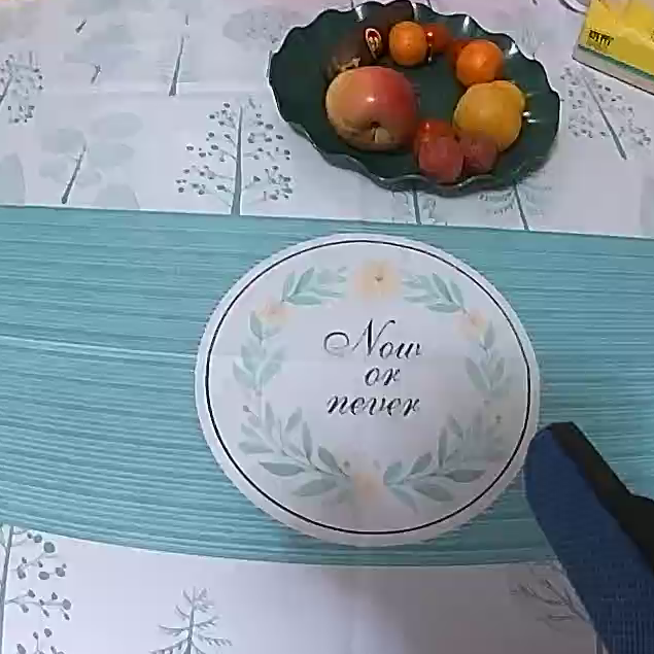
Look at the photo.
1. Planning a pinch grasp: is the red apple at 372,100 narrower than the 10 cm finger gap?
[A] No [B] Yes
B
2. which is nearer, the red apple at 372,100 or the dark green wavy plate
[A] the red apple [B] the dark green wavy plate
A
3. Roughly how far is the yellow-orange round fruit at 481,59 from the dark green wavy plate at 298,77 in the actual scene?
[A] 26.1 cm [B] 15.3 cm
B
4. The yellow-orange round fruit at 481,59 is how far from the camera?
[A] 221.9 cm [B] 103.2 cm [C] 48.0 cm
C
